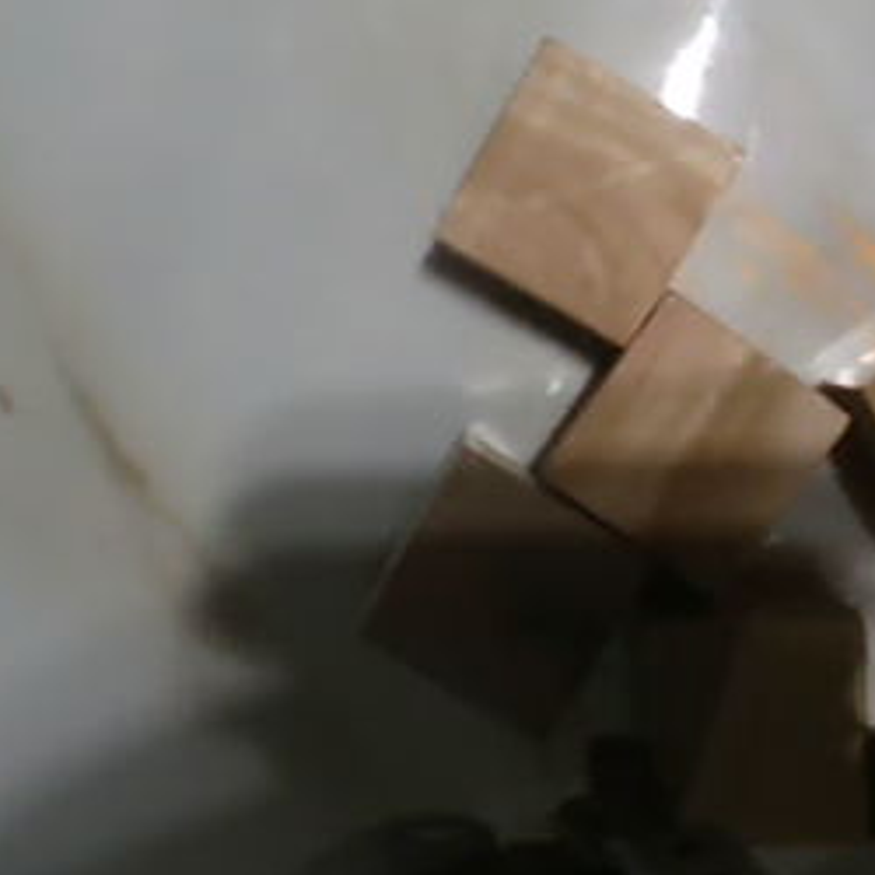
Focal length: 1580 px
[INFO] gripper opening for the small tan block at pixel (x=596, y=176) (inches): 1.1
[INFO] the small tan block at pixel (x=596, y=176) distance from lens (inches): 7.9
